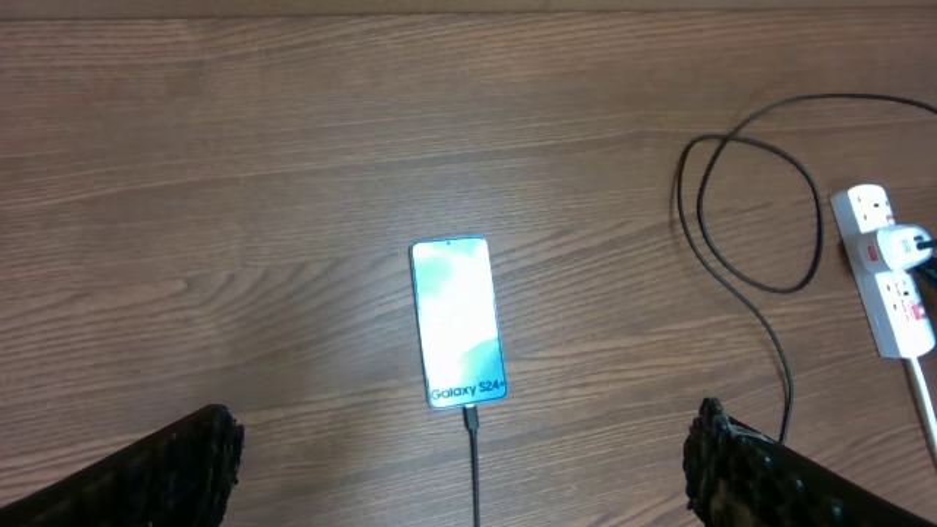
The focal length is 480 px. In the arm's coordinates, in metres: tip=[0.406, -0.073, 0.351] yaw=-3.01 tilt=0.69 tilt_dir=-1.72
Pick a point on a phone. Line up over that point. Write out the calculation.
Phone: at (454, 284)
Spot straight below the gripper: (378, 377)
Offset right in the picture ≈ 0.067 m
Offset up in the picture ≈ 0.088 m
Picture right, in the arm's axes = (cos(yaw), sin(yaw)) = (cos(-3.01), sin(-3.01)) = (-0.991, -0.131)
Picture up, in the arm's axes = (-sin(yaw), cos(yaw)) = (0.131, -0.991)
Move = offset right × picture right + offset up × picture up = 0.067 × (-0.991, -0.131) + 0.088 × (0.131, -0.991) = (-0.055, -0.096) m
Target = tip + move = (0.406, -0.073) + (-0.055, -0.096) = (0.351, -0.169) m
Distance to move = √((-0.055)² + (-0.096)²) = 0.111 m
Lined up before the move (within 0.02 m)? 0.111 ≥ 0.02, so no
